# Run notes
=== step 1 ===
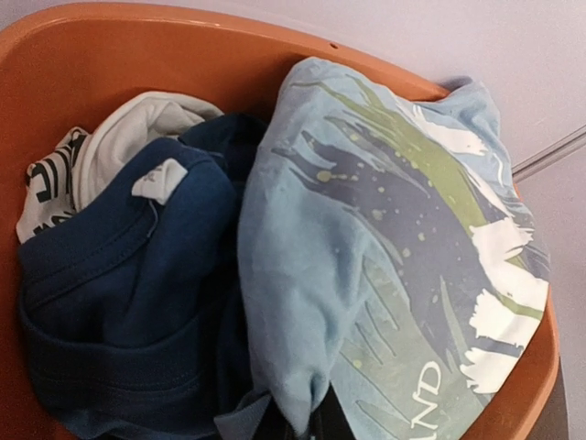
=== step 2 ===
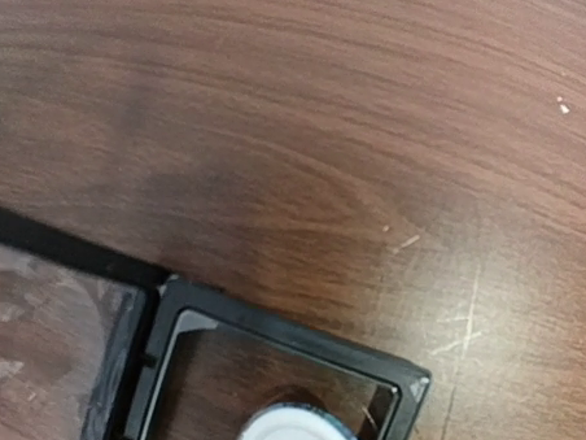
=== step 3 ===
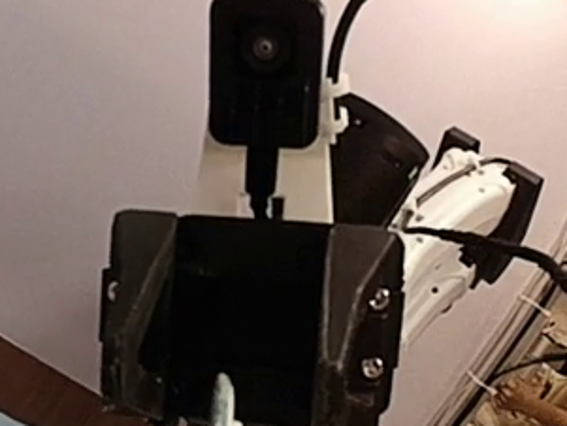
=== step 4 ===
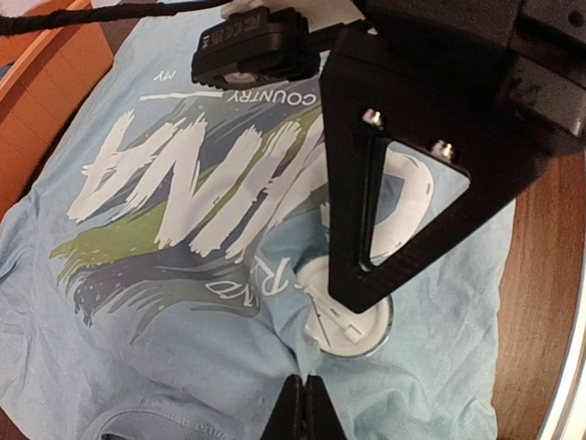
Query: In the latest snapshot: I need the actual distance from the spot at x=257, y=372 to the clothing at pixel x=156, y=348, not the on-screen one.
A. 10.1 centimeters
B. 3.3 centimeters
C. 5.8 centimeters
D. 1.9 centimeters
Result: C
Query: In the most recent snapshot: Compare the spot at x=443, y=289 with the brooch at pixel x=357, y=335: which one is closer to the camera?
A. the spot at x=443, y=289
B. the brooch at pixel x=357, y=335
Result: B
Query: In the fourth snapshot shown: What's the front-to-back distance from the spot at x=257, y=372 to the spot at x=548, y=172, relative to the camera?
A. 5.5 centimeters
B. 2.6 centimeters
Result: A
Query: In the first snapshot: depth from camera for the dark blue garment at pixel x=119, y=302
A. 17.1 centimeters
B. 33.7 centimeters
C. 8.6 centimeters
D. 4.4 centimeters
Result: C
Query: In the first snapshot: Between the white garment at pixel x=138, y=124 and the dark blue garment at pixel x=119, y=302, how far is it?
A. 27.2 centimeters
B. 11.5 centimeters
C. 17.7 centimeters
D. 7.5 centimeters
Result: D
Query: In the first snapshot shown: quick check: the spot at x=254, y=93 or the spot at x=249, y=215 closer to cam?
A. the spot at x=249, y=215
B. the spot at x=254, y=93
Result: A
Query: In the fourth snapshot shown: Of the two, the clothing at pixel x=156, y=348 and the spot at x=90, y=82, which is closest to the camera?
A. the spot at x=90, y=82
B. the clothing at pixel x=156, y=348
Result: B
